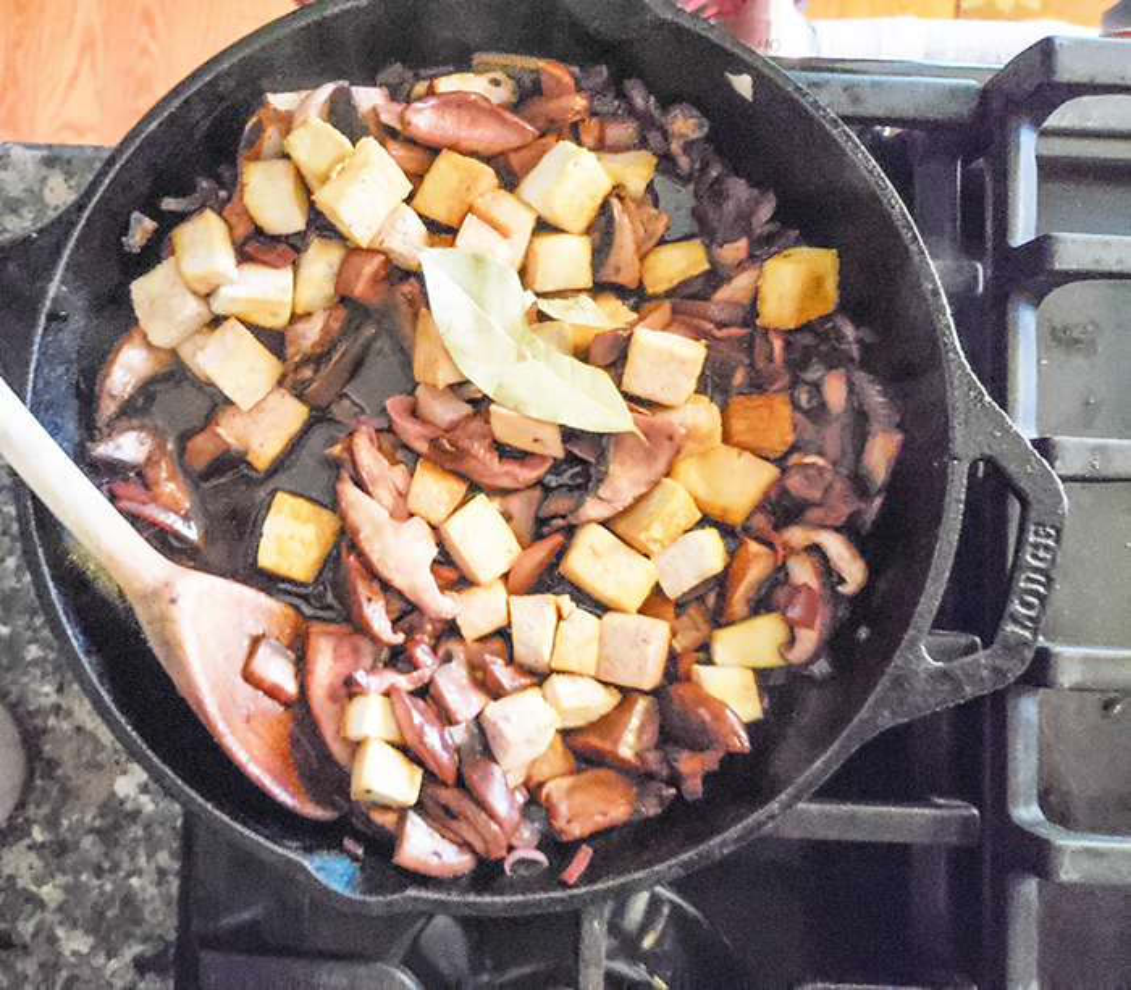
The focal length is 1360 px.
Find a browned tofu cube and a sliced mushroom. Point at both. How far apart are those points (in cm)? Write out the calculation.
Browned tofu cube: pixel (726, 482), depth ≈ 48.5 cm
Sliced mushroom: pixel (335, 679), depth ≈ 46.6 cm
Difference in the image plane ≈ 15.3 cm
Depth difference = 48.5 - 46.6 = 1.9 cm
Distance = √(difference in the image plane² + depth difference²) = √(15.3² + 1.9²) = 15.4 cm
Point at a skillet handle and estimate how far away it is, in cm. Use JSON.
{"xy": [1025, 578], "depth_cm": 40.9}
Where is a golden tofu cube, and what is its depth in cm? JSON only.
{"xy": [362, 192], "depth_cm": 46.5}
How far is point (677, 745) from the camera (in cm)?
47.5
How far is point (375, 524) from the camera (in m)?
0.471
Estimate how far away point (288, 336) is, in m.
0.486
